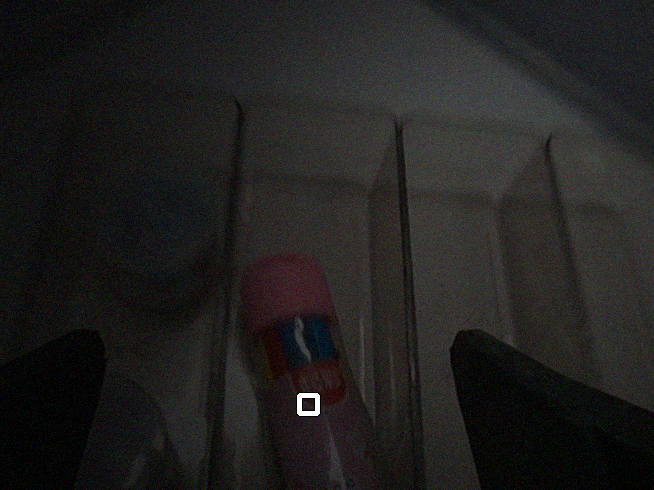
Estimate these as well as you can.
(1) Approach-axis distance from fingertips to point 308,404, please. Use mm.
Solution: 32 mm in the pointing direction.
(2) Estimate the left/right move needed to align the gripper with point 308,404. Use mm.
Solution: Something like 10 mm to the right.
